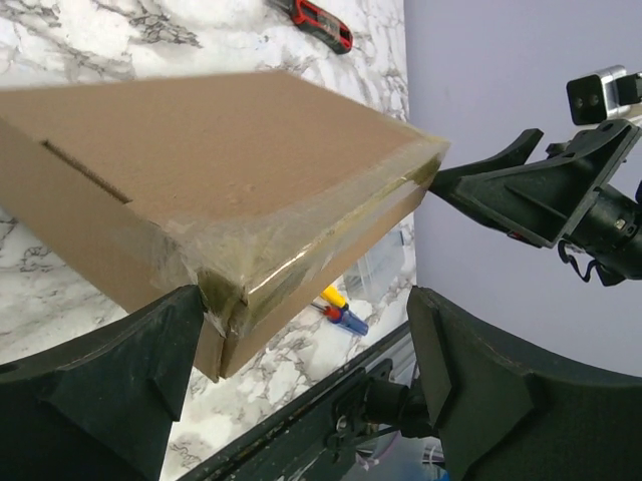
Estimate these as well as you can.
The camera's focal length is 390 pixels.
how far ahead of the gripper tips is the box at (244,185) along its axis ~60 mm
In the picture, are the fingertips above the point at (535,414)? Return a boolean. true
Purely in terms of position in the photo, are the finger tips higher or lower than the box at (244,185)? lower
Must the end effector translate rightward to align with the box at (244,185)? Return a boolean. false
